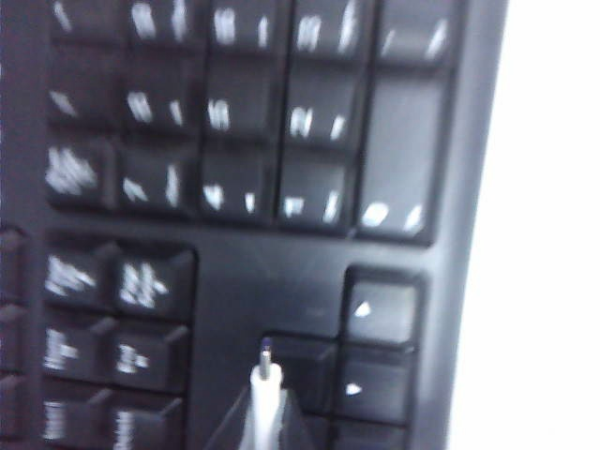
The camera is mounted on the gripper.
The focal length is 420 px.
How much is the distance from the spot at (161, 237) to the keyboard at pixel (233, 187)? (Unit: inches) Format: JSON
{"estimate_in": 0.9}
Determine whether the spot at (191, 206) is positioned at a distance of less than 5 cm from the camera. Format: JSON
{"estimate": false}
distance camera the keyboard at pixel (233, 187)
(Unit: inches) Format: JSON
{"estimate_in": 3.8}
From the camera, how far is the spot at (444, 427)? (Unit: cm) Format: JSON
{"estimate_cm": 10.5}
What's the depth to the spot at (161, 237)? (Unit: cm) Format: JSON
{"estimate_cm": 10.3}
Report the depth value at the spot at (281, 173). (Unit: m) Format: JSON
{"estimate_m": 0.097}
